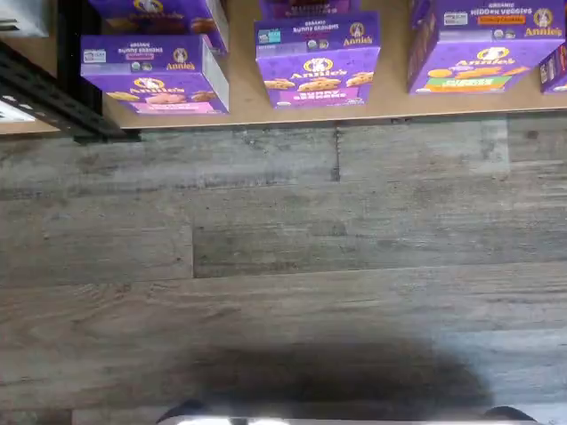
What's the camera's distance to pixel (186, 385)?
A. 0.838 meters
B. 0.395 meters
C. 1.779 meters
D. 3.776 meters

A.

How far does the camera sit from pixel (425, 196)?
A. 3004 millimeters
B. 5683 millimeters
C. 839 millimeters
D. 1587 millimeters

C.

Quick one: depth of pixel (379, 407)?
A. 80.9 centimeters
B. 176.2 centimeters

A.

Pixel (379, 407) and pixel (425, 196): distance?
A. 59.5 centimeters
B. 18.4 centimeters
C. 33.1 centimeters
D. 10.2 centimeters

C.

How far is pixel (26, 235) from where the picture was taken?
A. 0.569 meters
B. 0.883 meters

B.

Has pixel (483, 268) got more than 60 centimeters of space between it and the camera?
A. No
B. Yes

B.

